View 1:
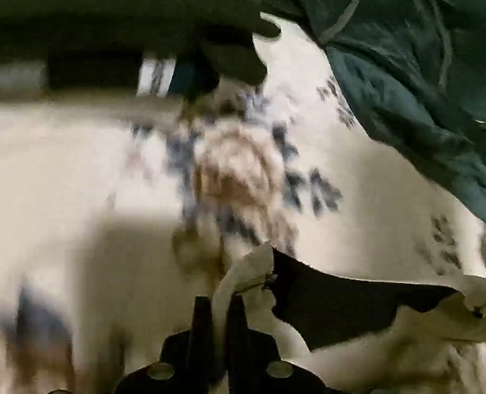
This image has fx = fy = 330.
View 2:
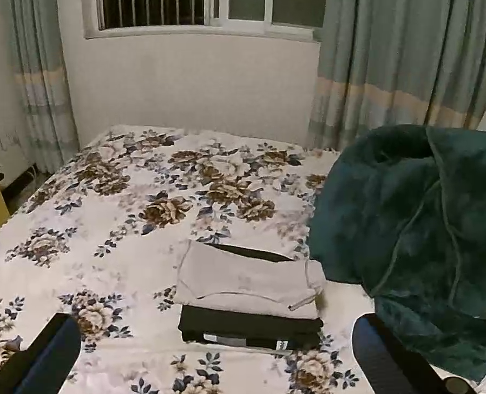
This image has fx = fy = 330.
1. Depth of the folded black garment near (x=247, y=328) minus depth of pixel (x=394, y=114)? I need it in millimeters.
-847
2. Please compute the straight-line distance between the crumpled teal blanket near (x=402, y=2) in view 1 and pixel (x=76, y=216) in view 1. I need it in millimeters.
619
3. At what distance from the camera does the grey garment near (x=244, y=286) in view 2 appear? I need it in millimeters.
676
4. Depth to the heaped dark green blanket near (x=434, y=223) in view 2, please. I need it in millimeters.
884
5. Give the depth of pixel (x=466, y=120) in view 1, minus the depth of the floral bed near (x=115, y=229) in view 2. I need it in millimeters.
-517
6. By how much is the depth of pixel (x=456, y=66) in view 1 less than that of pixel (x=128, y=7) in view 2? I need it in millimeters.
1201
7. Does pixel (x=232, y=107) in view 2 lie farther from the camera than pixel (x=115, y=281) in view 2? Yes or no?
Yes.
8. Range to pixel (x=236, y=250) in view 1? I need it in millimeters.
267
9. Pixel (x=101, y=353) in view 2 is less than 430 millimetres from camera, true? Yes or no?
No.
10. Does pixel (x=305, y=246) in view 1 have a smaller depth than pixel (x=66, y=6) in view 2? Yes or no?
Yes.
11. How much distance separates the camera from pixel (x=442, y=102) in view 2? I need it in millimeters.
1336
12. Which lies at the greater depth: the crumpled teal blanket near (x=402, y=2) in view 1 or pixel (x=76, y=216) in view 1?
crumpled teal blanket near (x=402, y=2) in view 1
